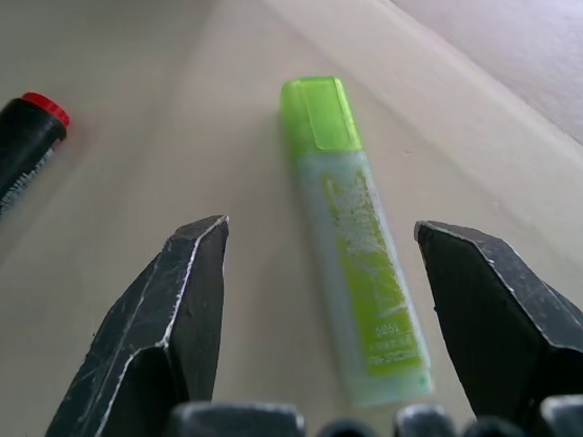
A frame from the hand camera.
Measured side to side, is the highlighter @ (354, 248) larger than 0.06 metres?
no

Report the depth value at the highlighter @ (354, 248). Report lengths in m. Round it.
The highlighter @ (354, 248) sits about 0.12 metres away.

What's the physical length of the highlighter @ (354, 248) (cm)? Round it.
That's around 10 centimetres.

